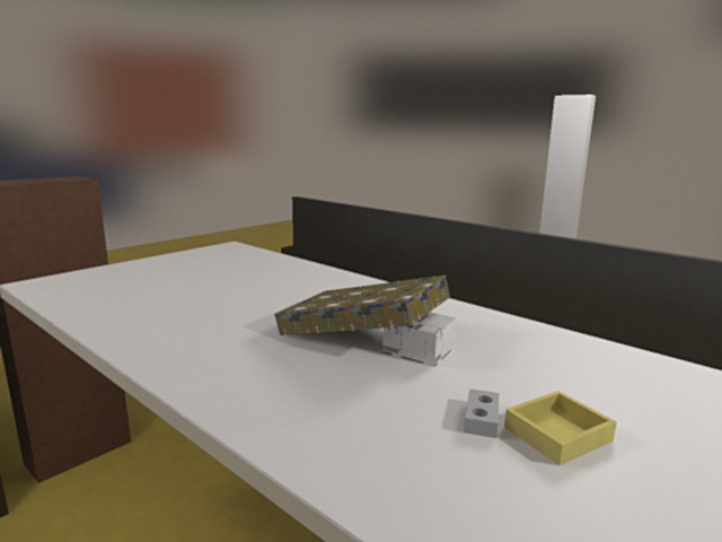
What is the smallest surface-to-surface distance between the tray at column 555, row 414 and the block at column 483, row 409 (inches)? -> 0.3 inches
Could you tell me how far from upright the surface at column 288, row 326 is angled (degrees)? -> 0°
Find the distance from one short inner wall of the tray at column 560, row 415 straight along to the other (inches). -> 3.1 inches
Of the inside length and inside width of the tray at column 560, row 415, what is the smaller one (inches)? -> 2.7 inches
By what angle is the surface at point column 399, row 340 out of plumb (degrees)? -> 0°
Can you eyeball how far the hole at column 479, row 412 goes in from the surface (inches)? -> 0.4 inches
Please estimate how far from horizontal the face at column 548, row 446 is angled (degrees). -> 90°
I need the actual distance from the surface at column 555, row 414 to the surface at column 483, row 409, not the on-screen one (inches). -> 3.7 inches
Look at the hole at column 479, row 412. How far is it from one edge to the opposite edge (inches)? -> 0.7 inches
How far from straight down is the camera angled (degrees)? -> 74°
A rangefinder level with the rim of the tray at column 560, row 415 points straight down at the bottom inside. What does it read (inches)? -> 0.8 inches
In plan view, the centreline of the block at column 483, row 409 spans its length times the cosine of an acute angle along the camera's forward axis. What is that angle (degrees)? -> 16°
